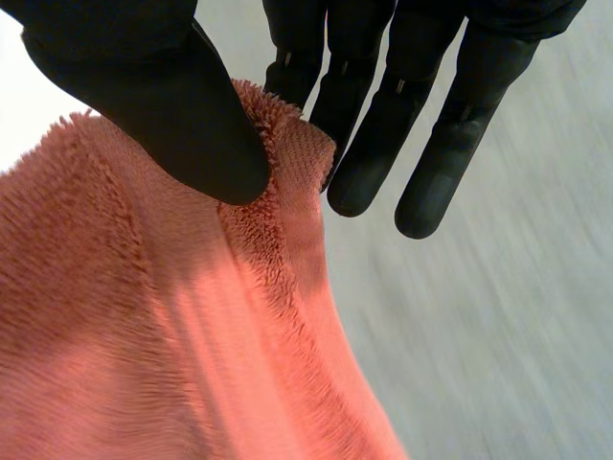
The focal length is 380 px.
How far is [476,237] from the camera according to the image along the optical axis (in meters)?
0.555

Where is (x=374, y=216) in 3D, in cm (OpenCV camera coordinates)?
(11.4, -1.7, 60.3)

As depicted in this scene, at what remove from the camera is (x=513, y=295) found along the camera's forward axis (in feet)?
1.752

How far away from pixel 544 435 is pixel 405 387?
189 millimetres

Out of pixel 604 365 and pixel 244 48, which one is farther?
pixel 244 48

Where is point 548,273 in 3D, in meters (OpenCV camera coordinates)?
(0.343, 0.065, 0.523)

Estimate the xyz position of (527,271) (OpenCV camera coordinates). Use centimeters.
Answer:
(31.8, 6.3, 53.1)

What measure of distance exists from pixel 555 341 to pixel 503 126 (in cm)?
31.4

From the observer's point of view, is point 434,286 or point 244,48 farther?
point 244,48

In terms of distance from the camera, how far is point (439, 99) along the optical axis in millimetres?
584

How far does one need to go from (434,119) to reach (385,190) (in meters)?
0.132

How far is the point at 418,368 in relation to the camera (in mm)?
567

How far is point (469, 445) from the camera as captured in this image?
0.538 metres

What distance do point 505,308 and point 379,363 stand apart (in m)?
0.201

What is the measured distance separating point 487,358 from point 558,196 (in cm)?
25.1

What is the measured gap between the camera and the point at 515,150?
1.793 ft

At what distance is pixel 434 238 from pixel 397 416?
0.278 metres

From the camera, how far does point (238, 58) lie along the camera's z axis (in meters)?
0.699

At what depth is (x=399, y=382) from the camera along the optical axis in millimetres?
573

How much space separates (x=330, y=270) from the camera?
2.032ft

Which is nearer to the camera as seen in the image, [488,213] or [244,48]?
[488,213]
